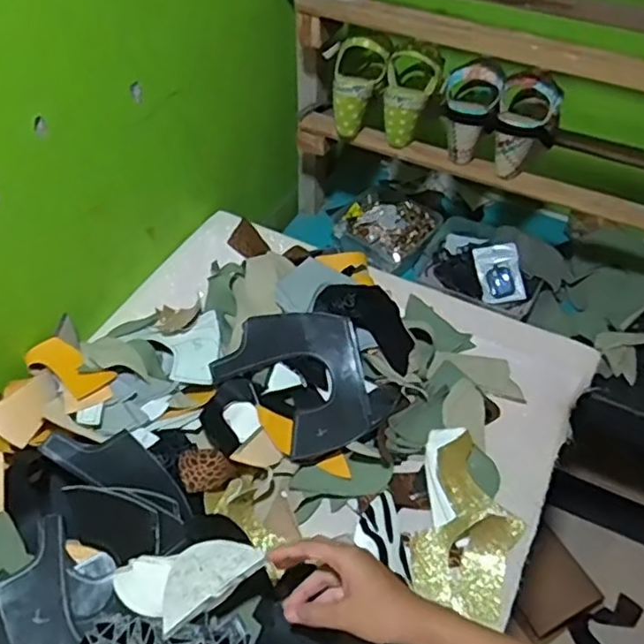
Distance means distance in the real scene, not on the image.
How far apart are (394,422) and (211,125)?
505mm

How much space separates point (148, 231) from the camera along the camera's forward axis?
903mm

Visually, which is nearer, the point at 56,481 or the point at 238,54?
the point at 56,481

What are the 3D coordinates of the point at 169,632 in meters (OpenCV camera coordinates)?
(-0.138, 0.279, 0.570)

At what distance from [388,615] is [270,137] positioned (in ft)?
2.659

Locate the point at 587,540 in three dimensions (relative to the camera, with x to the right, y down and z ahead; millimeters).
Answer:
(609, 500, 1461)

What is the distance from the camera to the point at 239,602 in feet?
2.098

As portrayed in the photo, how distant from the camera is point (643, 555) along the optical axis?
1457mm

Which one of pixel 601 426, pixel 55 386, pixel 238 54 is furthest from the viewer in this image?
pixel 601 426

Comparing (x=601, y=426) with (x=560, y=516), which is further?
(x=560, y=516)

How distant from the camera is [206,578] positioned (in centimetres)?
58.1

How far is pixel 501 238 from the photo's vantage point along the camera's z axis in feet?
3.692

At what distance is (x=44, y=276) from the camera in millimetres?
731

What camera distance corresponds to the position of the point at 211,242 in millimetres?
989

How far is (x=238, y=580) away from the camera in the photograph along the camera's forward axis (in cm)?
58.3

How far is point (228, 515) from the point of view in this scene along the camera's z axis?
66.2 centimetres

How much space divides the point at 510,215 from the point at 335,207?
0.360 m

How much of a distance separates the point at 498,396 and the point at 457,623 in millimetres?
375

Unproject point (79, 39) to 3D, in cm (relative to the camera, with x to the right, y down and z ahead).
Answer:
(-25.1, -29.3, 65.3)

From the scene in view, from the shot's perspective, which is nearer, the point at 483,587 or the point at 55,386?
the point at 483,587

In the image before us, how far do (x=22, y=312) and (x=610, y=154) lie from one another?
895 millimetres

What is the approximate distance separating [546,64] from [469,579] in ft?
2.071

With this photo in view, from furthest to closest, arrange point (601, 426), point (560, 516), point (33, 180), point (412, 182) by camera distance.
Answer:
point (560, 516), point (412, 182), point (601, 426), point (33, 180)
